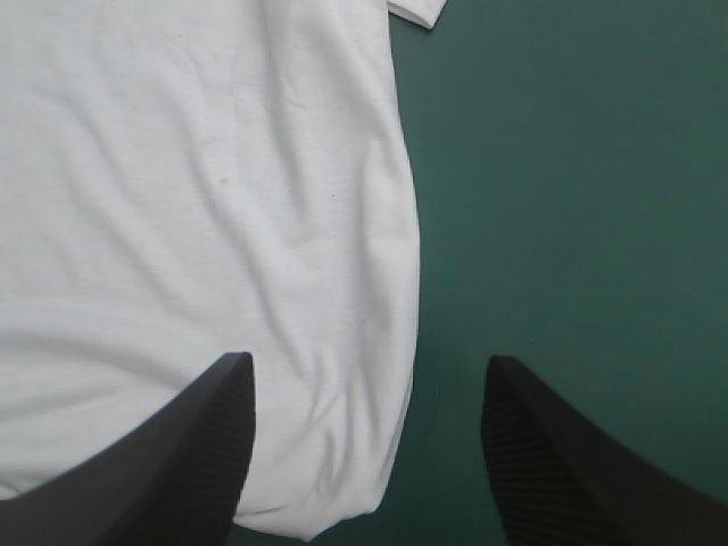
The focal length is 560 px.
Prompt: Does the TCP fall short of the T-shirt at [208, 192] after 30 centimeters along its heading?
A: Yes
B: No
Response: B

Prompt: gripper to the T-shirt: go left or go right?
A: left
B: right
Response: A

